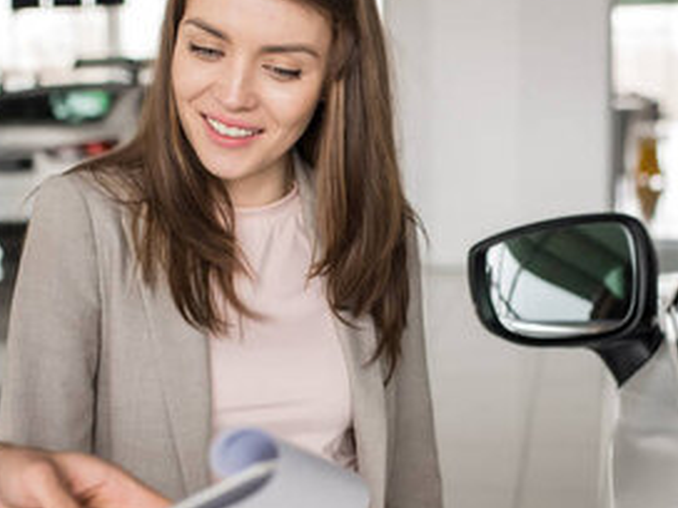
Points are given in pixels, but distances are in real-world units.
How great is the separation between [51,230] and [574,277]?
72cm

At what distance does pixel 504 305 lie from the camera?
5.85 ft

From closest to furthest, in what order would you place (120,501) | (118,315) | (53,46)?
(120,501), (118,315), (53,46)

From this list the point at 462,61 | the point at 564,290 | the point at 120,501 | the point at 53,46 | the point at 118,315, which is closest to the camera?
the point at 120,501

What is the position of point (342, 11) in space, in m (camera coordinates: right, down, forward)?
(0.00, -0.26, 1.48)

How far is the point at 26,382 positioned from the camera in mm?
1341

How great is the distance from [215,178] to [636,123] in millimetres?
15775

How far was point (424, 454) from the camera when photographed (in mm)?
1586

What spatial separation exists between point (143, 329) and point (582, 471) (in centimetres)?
370

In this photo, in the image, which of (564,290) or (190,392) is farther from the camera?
(564,290)

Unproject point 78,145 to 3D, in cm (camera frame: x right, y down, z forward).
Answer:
(-201, -84, 1064)

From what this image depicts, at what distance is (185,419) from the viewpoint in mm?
1382

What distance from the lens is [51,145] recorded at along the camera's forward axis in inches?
420

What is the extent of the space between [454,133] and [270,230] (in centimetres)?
783

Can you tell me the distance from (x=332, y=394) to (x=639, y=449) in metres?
0.34

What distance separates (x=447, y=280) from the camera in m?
9.26

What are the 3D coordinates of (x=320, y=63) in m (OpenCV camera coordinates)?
(-0.02, -0.20, 1.48)

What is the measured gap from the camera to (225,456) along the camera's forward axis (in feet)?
2.19

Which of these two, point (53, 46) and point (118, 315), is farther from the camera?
point (53, 46)

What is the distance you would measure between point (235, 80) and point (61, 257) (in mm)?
253

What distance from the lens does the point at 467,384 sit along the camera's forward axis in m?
6.30

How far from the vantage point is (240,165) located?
1.45 m

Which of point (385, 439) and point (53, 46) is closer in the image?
point (385, 439)
